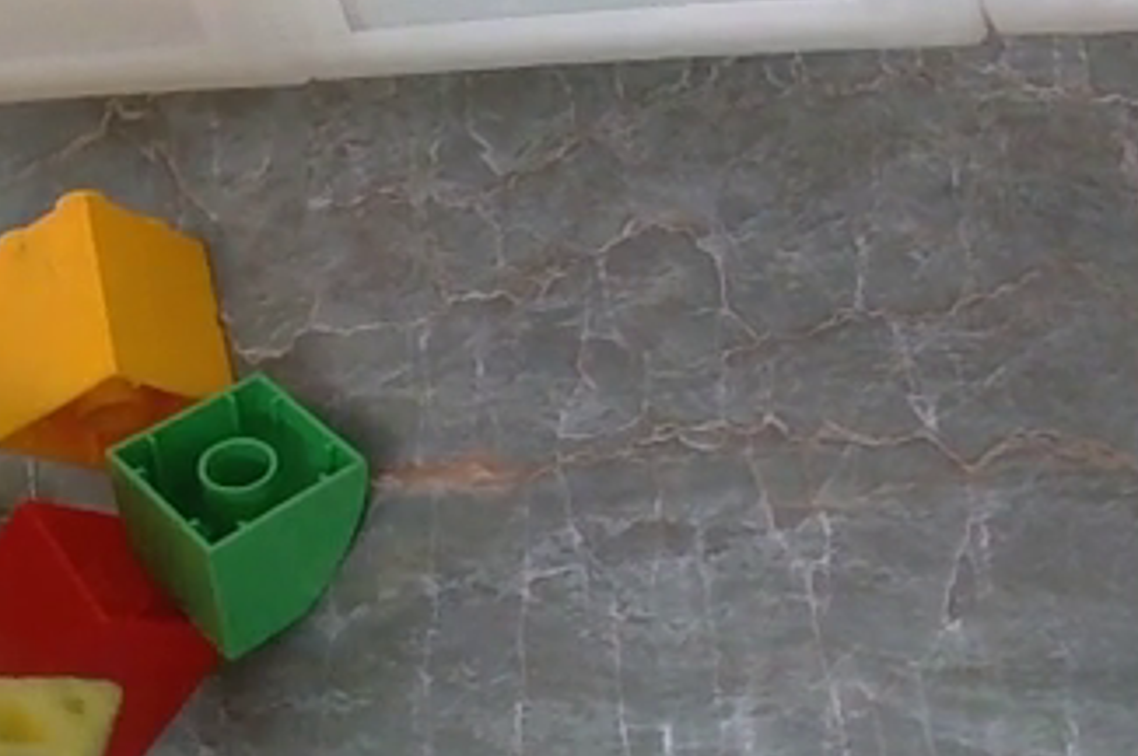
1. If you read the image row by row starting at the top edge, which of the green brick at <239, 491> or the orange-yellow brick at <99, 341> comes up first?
the orange-yellow brick
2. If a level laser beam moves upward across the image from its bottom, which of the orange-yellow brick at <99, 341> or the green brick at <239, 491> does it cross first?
the green brick
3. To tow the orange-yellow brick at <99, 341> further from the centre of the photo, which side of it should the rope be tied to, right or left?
left
